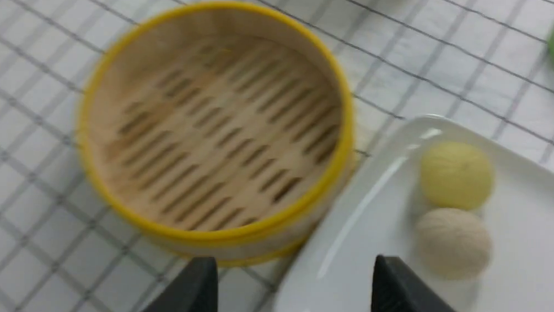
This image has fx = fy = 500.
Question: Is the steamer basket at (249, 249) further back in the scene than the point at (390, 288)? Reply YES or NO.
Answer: YES

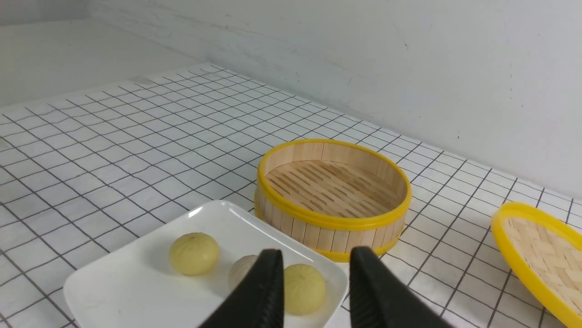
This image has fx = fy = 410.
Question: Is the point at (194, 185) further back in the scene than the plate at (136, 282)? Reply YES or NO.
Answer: YES

